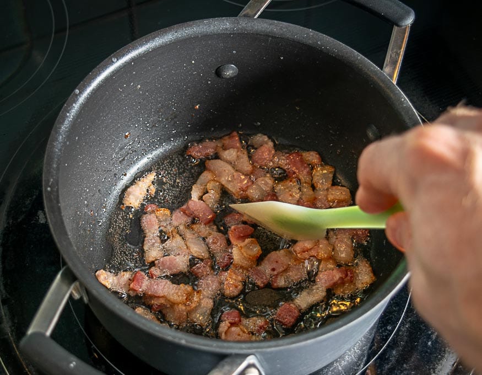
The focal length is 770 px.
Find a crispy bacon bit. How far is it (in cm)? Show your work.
Location: (229, 177)
Opposite edges: (207, 160), (245, 190)
Apparent size = sqrt((245 - 207)^2 + (190 - 160)^2) = 48 px
Physical size: about 3.5 cm
Distance = focal length * physical size / apparent size = 770 * 3.5 / 48 = 56.1 cm
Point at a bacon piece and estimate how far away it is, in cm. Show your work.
Location: (161, 288)
Opposite edges: (132, 281), (191, 296)
Apparent size = sqrt((191 - 132)^2 + (296 - 281)^2) = 61 px
Physical size: about 3.9 cm
Distance = focal length * physical size / apparent size = 770 * 3.9 / 61 = 49.2 cm
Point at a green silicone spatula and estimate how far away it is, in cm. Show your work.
Location: (310, 219)
Opposite edges: (231, 205), (400, 210)
Apparent size = sqrt((400 - 231)^2 + (210 - 205)^2) = 169 px
Physical size: about 10.7 cm
Distance = focal length * physical size / apparent size = 770 * 10.7 / 169 = 48.8 cm
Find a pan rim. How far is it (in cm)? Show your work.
Location: (128, 58)
Opposite edges: (120, 315), (285, 22)
Apparent size = sqrt((285 - 120)^2 + (315 - 22)^2) = 336 px
Physical size: about 19.7 cm
Distance = focal length * physical size / apparent size = 770 * 19.7 / 336 = 45.1 cm
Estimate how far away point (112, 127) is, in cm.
52.5
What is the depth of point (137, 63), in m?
0.499
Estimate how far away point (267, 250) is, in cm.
52.0
